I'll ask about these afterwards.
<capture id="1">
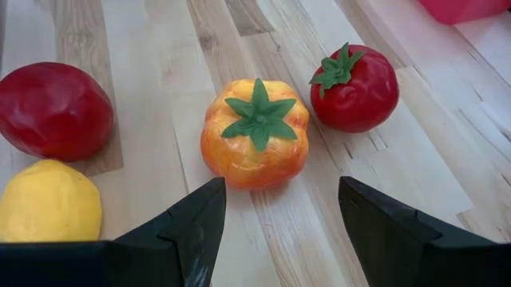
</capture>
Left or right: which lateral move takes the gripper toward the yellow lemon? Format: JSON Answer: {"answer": "left"}
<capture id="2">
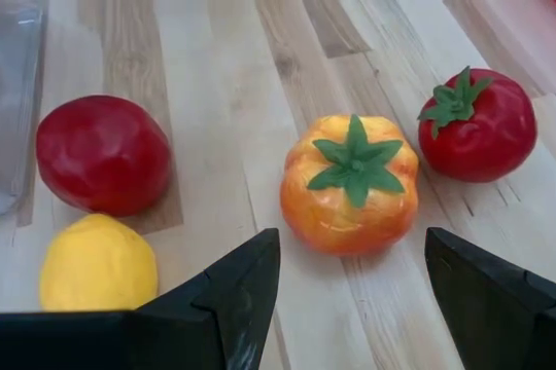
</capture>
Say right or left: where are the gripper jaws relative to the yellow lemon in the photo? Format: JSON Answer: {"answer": "right"}
